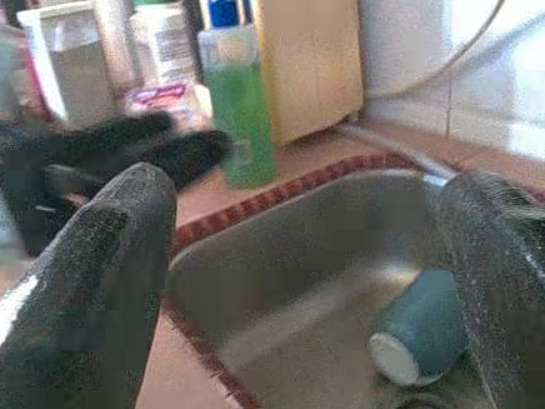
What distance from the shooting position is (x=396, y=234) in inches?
22.97

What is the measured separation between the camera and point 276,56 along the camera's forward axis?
1.822 feet

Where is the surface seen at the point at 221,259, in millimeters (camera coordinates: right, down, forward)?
(-50, 54, 508)

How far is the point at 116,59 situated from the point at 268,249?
23.45 inches

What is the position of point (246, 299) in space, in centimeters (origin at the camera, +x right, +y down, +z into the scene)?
(-2.7, 9.9, 53.7)

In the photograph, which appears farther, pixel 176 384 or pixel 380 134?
pixel 380 134

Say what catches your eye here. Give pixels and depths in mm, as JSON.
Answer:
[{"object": "cup", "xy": [421, 327], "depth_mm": 465}]

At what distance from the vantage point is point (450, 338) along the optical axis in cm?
46.5

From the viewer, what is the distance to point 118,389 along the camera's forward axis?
0.07m

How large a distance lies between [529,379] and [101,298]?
0.06 meters

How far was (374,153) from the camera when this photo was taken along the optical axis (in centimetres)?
59.1

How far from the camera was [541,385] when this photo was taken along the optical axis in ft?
0.23

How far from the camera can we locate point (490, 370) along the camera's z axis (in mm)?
84

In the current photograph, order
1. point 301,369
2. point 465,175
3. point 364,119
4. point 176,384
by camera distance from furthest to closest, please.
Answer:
point 364,119 → point 301,369 → point 176,384 → point 465,175

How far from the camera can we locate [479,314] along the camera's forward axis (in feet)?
0.28

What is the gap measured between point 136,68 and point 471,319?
3.246 feet

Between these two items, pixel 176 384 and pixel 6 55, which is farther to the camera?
pixel 176 384

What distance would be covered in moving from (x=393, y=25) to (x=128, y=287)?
0.61 metres
